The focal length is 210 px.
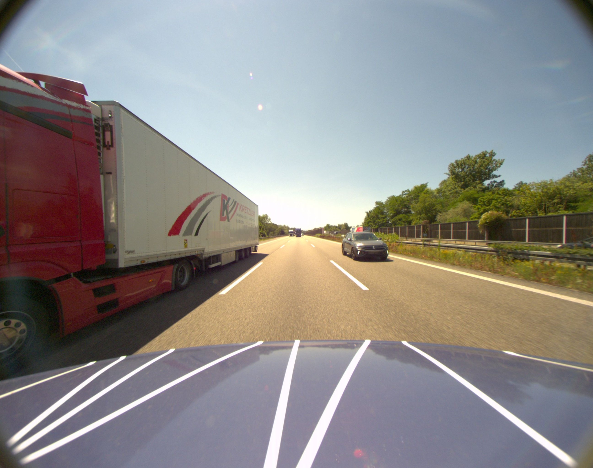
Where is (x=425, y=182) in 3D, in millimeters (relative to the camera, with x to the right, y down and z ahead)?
(38463, -16161, 62833)

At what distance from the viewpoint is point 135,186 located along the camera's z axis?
419cm

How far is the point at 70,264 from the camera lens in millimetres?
3027

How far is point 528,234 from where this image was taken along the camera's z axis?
26300 millimetres

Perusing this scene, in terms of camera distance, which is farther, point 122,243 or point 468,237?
point 468,237

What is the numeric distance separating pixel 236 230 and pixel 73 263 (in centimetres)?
800

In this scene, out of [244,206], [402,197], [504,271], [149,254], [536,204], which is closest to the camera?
[149,254]

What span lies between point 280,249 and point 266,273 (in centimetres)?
1236

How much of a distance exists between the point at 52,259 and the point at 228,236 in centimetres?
683

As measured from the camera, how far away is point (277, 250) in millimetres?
20682

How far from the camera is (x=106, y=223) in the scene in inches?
141

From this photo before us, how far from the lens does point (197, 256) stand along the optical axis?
6.78 metres

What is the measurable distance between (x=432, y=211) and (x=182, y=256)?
197 feet

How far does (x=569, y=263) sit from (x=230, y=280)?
10.8 meters

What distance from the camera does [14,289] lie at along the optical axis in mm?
2413

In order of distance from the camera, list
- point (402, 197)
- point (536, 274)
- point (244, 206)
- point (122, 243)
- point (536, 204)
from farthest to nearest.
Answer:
point (402, 197), point (536, 204), point (244, 206), point (536, 274), point (122, 243)

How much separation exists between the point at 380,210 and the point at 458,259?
67848mm

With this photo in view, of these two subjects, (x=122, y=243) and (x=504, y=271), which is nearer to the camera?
(x=122, y=243)

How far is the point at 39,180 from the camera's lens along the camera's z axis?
2690mm

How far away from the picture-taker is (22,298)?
307 centimetres

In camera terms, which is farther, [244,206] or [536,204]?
[536,204]

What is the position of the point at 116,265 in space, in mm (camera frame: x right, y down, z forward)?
(-3437, 550, 3942)

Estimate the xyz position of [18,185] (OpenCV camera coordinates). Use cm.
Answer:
(-335, -61, 249)
